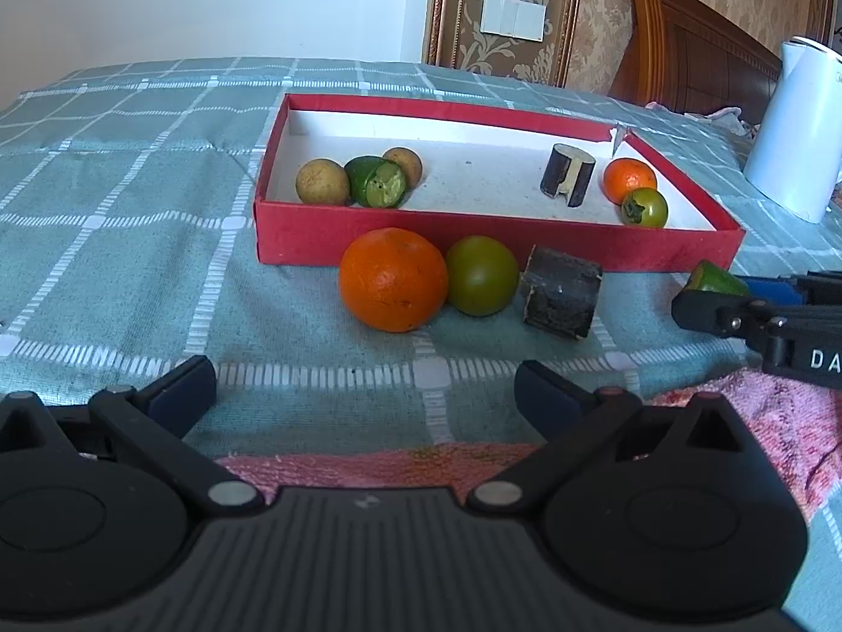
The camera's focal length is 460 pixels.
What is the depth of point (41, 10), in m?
0.602
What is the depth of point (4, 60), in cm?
61.6
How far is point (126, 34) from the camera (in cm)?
70.0
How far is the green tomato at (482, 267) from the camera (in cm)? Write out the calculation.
Actual span ≈ 3.3 cm
Endpoints: (480, 236), (485, 315)
Span in the image = √((485 - 480)² + (315 - 236)²) = 79 px
Depth = focal length · actual span / span in the image = 460 · 3.3 / 79 = 19.2 cm
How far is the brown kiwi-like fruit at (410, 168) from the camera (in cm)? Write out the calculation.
Actual span ≈ 2.5 cm
Endpoints: (393, 148), (420, 180)
Span in the image = √((420 - 393)² + (180 - 148)²) = 42 px
Depth = focal length · actual span / span in the image = 460 · 2.5 / 42 = 27.4 cm
